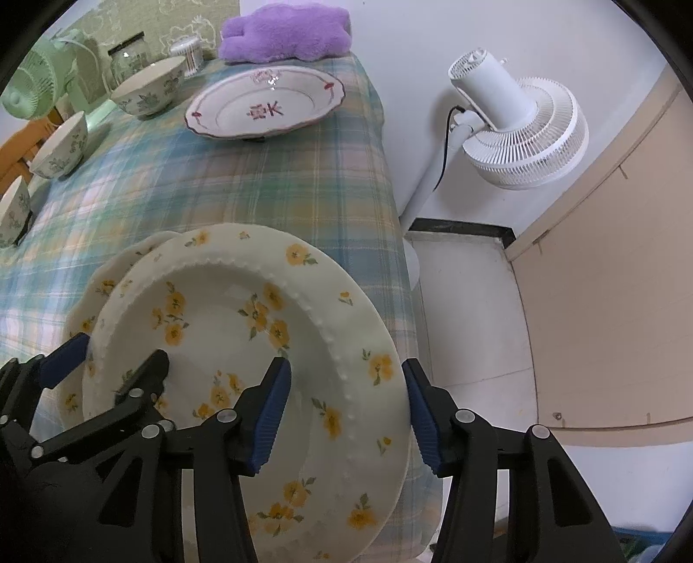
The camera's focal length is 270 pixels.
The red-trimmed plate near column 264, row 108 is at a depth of 24.9 centimeters.
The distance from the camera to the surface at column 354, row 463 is 9.2 centimeters.
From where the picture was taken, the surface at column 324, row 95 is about 24.1 centimeters away.
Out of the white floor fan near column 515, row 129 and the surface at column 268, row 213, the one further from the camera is the white floor fan near column 515, row 129.
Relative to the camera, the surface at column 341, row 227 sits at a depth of 20.4 centimeters.
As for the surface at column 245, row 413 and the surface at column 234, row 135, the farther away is the surface at column 234, row 135.
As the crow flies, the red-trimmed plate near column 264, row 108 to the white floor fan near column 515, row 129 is 41.9 centimeters.
